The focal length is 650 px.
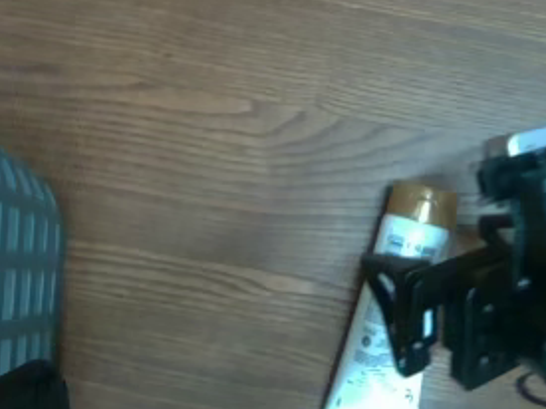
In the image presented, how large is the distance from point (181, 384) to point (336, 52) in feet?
0.88

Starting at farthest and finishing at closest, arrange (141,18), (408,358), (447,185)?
(141,18) > (447,185) > (408,358)

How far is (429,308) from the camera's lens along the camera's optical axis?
0.33m

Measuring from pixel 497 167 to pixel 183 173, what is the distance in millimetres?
256

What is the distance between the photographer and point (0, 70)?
520 millimetres

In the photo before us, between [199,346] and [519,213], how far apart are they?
26.0 centimetres

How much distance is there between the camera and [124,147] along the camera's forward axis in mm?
503

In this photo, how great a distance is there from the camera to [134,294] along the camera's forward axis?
1.605 feet

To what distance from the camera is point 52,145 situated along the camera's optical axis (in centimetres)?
50.9

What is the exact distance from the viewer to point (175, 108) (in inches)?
19.79

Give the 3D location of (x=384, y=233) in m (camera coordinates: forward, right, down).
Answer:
(0.438, 0.077, 0.020)

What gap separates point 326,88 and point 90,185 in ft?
0.61

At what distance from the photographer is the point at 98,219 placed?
19.63 inches

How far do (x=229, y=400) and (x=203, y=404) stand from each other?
0.02 meters

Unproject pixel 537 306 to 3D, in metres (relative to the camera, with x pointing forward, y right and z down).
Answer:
(0.307, 0.131, 0.052)

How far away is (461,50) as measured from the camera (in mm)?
484

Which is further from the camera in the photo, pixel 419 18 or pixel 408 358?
pixel 419 18

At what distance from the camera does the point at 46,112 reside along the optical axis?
20.17 inches

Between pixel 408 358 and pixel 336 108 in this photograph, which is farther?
pixel 336 108

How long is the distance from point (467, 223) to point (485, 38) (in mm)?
148

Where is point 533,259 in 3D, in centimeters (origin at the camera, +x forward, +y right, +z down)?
(31.3, 13.2, 2.8)

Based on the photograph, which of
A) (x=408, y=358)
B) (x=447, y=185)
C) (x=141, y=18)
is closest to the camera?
(x=408, y=358)

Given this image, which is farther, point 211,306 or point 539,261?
point 211,306
